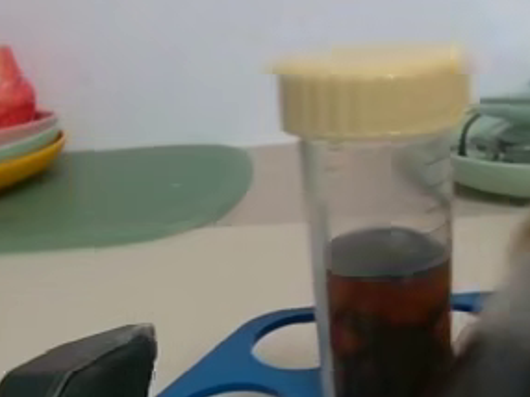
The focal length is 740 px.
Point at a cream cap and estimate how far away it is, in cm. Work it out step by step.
Pixel: (351, 91)
Edge pixels: (280, 98), (467, 87)
Size in the image = √((467 − 280)² + (98 − 87)²) = 187 px
True size ≈ 3.2 cm
Depth = focal length × true size / size in the image = 740 × 3.2 / 187 = 12.7 cm
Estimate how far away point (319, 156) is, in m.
0.124
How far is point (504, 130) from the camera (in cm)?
42.7
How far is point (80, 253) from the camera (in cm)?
37.5
